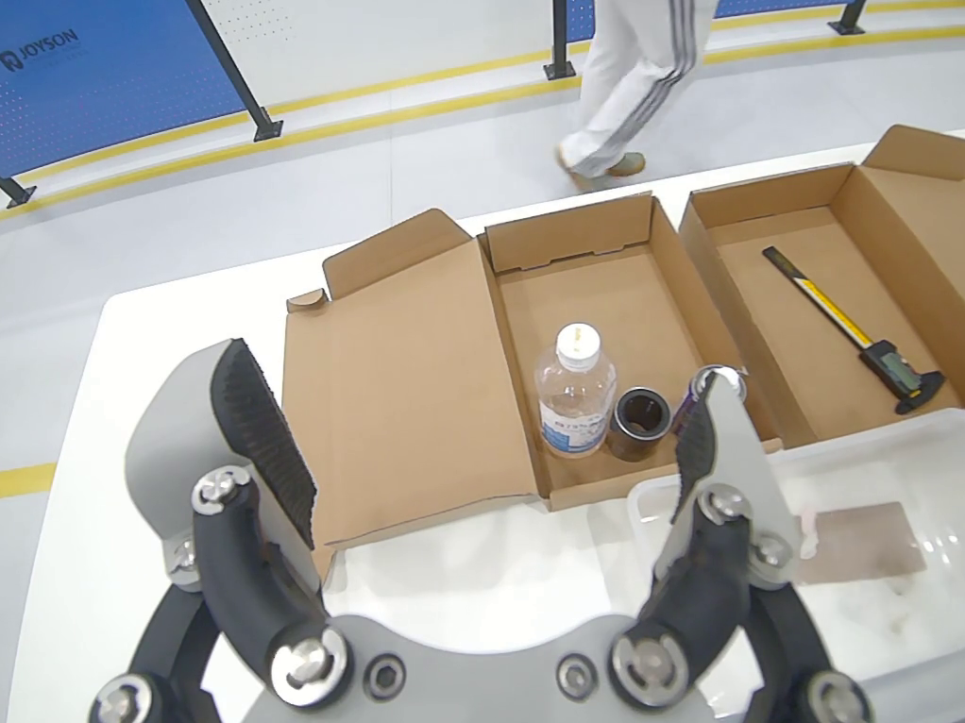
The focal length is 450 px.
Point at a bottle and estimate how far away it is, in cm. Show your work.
Location: (577, 377)
Edge pixels: (539, 396), (614, 385)
Span in pixels = √((614 − 539)² + (396 − 385)²) = 76 px
Real span ≈ 6.0 cm
Distance from the camera = focal length × real span ÷ span in pixels = 450 × 6.0 ÷ 76 = 35.5 cm
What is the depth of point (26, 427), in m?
1.517
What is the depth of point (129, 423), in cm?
54.5
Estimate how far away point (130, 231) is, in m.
1.978
